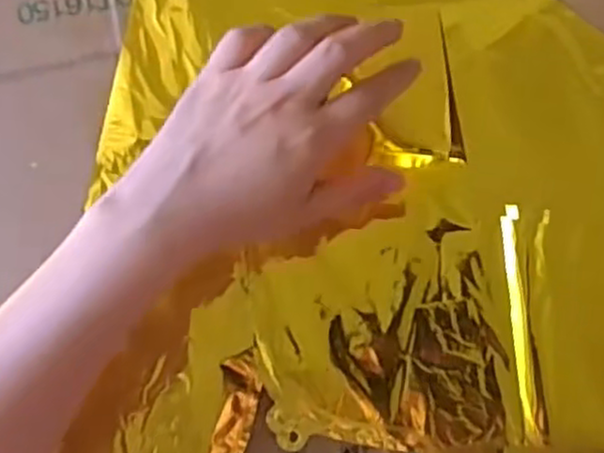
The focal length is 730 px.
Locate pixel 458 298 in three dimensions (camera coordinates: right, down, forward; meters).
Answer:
(0.087, 0.040, 0.398)

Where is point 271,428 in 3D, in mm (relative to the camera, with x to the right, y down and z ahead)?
(-13, 107, 403)

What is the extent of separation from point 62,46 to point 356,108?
188 mm

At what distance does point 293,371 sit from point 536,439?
0.14 m

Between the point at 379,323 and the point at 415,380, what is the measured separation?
37mm

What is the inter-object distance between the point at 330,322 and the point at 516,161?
0.448 feet

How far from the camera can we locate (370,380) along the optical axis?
404mm

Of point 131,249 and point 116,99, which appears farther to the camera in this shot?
point 116,99

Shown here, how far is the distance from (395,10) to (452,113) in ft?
0.22

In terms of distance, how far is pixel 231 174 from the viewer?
0.33 metres

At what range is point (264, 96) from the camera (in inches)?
13.11

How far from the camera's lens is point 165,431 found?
413 mm

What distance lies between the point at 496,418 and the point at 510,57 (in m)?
0.20

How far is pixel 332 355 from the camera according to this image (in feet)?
1.34

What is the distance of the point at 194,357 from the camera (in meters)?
0.42

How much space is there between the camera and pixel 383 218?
0.41 m

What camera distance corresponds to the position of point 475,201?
39.8 cm

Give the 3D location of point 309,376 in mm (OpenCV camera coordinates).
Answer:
(6, 82, 409)

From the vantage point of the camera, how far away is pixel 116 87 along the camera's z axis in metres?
0.43
